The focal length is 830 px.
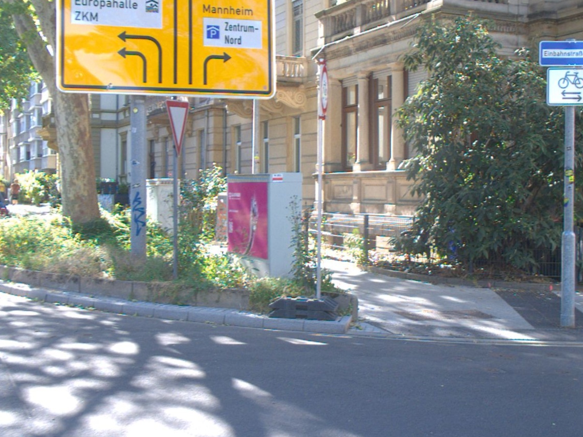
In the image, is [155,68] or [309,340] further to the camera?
[155,68]

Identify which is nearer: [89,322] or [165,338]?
[165,338]

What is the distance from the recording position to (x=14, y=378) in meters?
6.67

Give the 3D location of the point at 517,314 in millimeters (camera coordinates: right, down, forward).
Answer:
(2996, 1212, 11134)

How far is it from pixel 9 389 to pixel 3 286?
689cm

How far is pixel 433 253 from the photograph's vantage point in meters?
15.9

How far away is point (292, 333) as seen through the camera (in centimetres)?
954

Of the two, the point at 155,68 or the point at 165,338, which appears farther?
the point at 155,68

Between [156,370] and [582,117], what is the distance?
27.3 feet

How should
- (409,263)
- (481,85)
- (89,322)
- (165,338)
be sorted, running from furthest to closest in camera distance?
(409,263)
(481,85)
(89,322)
(165,338)

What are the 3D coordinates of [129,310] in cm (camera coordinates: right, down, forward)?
(-212, 114, 1083)

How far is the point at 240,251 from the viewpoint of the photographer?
12.6 meters

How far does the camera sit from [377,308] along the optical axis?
36.7 ft

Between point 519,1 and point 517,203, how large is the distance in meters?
5.06

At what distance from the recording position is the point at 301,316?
401 inches

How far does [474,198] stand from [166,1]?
5527 mm

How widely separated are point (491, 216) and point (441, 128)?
1.67 m

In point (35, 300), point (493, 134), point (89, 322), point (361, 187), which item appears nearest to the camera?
point (89, 322)

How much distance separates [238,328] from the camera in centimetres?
979

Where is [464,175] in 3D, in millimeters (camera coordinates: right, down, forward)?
(2846, -671, 13725)

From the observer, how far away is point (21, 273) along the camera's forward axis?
1279cm

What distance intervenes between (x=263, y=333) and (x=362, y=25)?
35.7ft

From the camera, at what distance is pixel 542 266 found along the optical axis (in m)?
15.0
